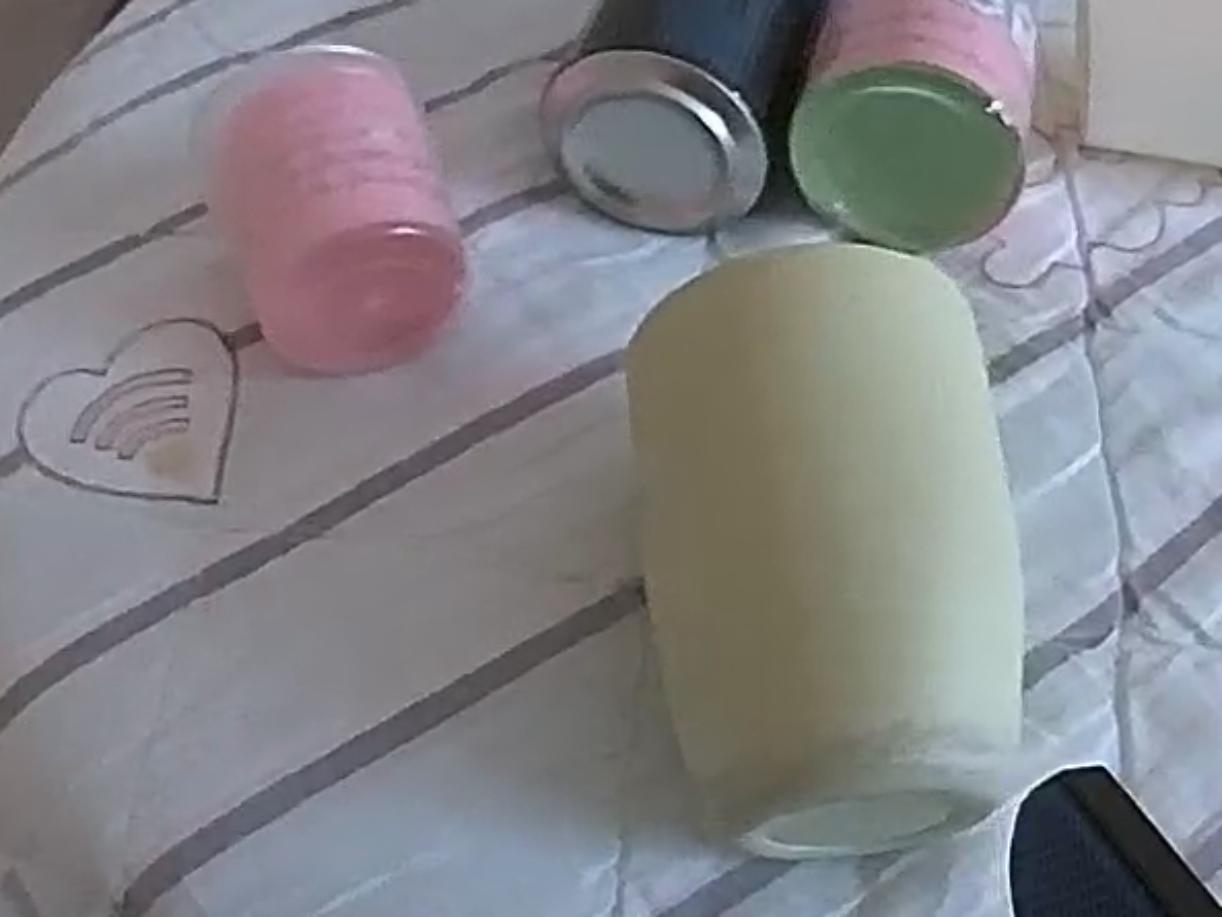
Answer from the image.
Operator: If you cropped inward from the right edge of this photo, which would be cut off first, the pink cup seen at [326, 188] or the dark can seen at [670, 95]?
A: the pink cup B: the dark can
Robot: B
Operator: If an outpainting tool extended the scene outward past the dark can seen at [670, 95], away from the pink cup seen at [326, 188], which border would grow, right or left?
A: right B: left
Robot: A
